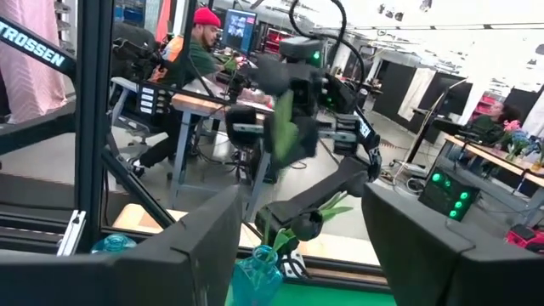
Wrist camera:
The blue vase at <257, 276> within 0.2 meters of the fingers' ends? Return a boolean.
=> False
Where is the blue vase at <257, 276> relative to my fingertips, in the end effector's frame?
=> Left by 0.034 meters, then down by 0.309 meters, then forward by 0.267 meters
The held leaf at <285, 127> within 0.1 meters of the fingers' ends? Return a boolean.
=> False
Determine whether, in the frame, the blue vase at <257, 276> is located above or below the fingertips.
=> Below
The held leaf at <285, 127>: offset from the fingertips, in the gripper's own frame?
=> Right by 0.007 meters, then down by 0.043 meters, then forward by 0.251 meters
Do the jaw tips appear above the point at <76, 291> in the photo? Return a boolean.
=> True
